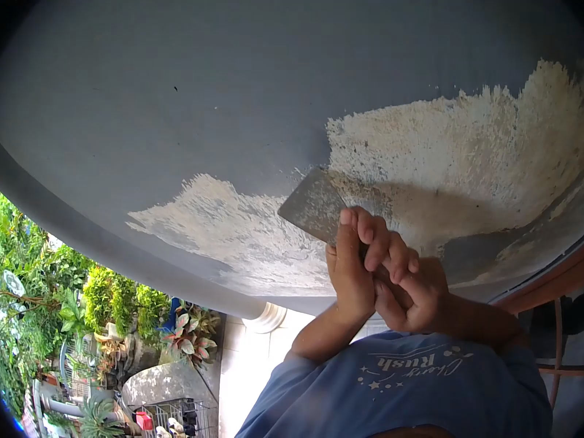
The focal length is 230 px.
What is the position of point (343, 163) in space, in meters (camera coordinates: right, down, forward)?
(0.048, -0.052, 0.199)

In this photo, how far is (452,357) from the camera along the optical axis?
0.180m

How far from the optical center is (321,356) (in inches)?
11.60

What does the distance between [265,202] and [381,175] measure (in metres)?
0.138

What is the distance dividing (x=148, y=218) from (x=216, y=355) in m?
1.955

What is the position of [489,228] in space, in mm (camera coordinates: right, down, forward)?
(316, 13, 254)

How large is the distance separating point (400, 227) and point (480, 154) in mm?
159

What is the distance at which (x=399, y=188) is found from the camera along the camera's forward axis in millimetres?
220

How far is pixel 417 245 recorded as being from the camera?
33.0 cm

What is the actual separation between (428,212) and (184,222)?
14.25 inches

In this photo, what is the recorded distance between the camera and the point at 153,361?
2320mm

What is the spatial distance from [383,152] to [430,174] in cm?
6.2

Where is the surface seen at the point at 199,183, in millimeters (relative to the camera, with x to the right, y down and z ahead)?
(-108, -42, 245)

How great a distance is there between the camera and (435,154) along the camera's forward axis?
168mm

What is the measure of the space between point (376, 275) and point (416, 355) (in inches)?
6.07

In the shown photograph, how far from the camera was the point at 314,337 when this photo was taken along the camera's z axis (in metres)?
0.301

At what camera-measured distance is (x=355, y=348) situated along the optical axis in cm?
28.7

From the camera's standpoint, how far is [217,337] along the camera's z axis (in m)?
1.895
